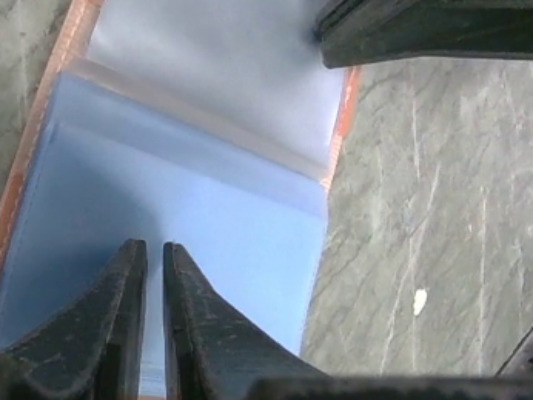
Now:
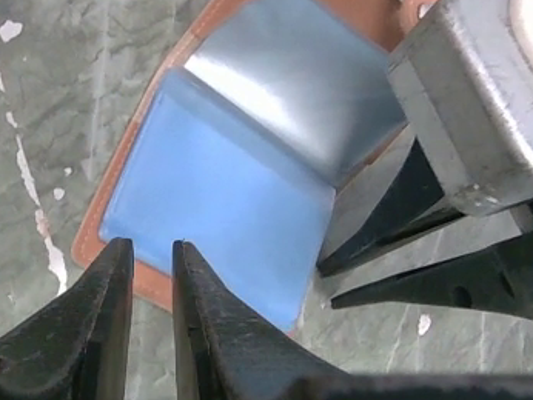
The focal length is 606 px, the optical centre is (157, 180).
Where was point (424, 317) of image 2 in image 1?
[419, 293]
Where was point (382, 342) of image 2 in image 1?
[374, 338]
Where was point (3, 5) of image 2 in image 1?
out of view
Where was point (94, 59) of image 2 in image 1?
out of view
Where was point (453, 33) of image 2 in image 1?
moved
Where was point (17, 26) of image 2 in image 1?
out of view
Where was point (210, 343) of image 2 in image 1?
on the gripper
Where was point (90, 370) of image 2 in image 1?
on the gripper
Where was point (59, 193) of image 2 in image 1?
out of view
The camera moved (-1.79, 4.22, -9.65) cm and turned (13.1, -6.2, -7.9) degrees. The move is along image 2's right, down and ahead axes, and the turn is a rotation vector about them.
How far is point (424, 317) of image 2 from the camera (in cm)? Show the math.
Same point in image 1: (419, 293)
Lens distortion: small
Corrected for the turn = (419, 293) rotated by (-13.1, 6.2, 7.9) degrees = (496, 503)
Parallax in y = 503 - 317 = 186 px
Pixels from centre = 503 - 180 = 323 px
Depth = (focal length · move down - pixels from centre · move ahead) / parallax = (606 · 4.22 - 323 · (-9.65)) / 186 = (2557.32 - (-3116.95)) / 186 = 5674.27 / 186 = 30.5 cm
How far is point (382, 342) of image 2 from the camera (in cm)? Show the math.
Same point in image 1: (374, 338)
Lens distortion: small
Corrected for the turn = (374, 338) rotated by (-13.1, 6.2, 7.9) degrees = (440, 549)
Parallax in y = 549 - 342 = 207 px
Pixels from centre = 549 - 180 = 369 px
Depth = (focal length · move down - pixels from centre · move ahead) / parallax = (606 · 4.22 - 369 · (-9.65)) / 207 = (2557.32 - (-3560.85)) / 207 = 6118.17 / 207 = 29.6 cm
